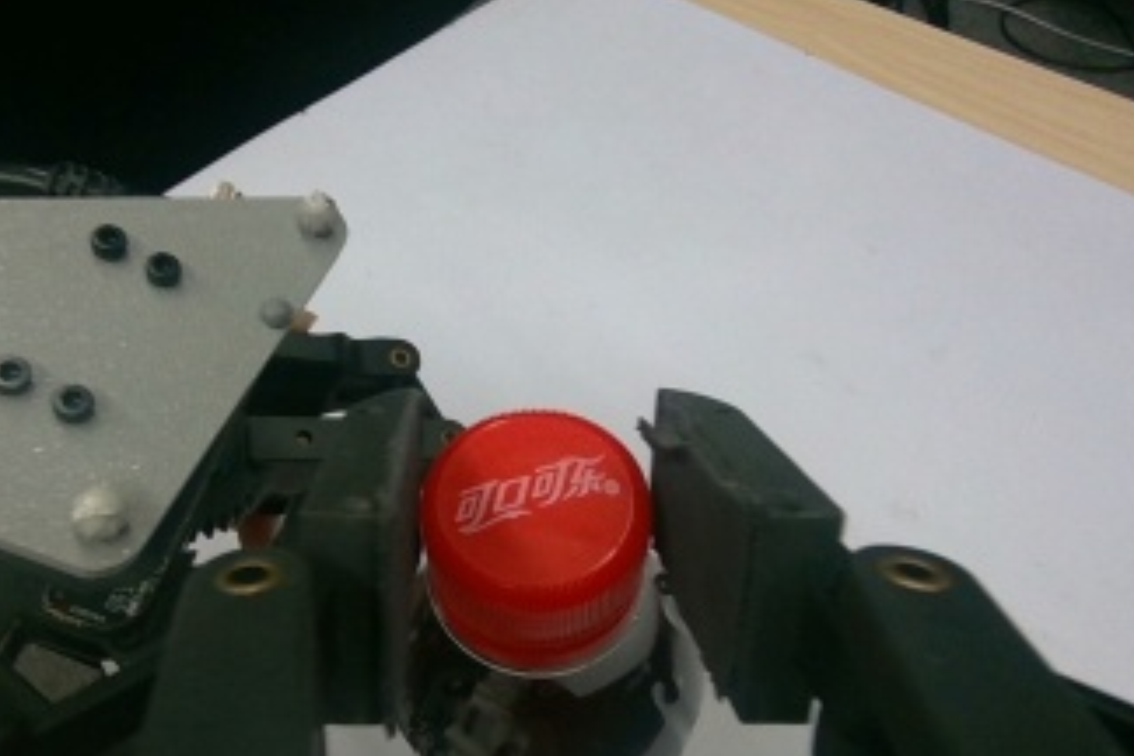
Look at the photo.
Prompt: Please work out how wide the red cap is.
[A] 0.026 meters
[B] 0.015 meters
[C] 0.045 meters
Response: [A] 0.026 meters

